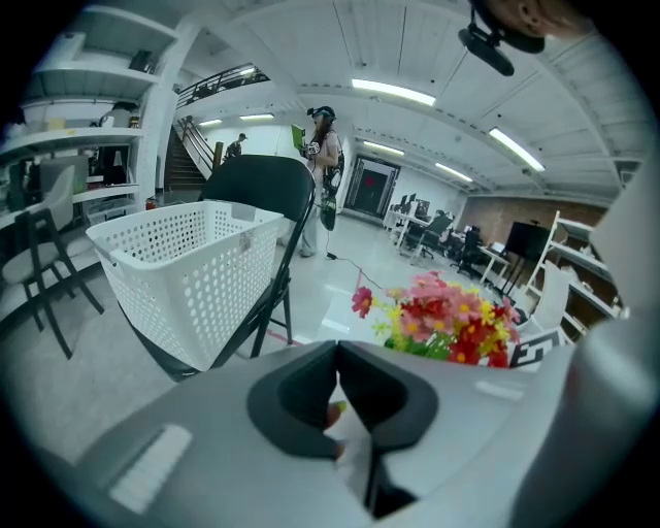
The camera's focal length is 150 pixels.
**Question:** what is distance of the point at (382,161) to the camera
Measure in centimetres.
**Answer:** 478 centimetres

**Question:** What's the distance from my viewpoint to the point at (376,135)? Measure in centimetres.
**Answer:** 370 centimetres

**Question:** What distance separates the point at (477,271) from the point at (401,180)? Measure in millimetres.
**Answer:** 3782 millimetres

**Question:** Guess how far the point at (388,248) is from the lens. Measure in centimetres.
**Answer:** 308 centimetres

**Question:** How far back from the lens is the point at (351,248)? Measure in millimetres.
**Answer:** 2426 millimetres

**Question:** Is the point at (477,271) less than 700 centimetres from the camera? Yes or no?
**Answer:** yes

